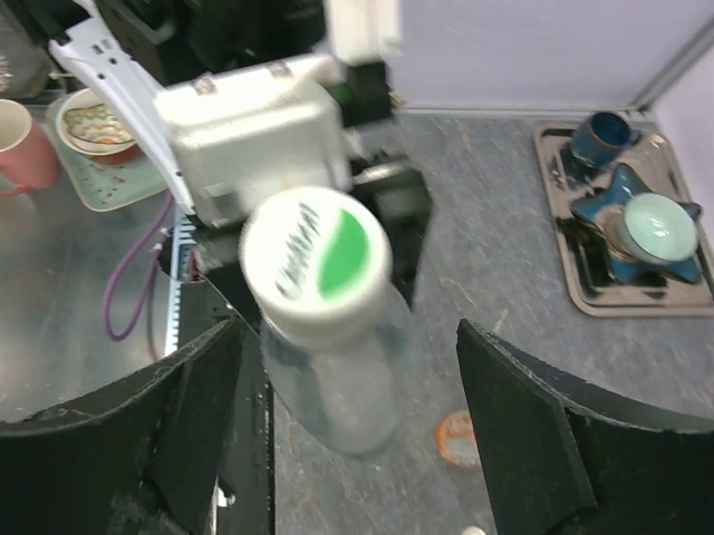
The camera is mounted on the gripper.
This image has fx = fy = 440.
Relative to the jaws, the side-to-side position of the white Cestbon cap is 0.3 inches left.
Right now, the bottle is 2.1 inches from the gripper tips.
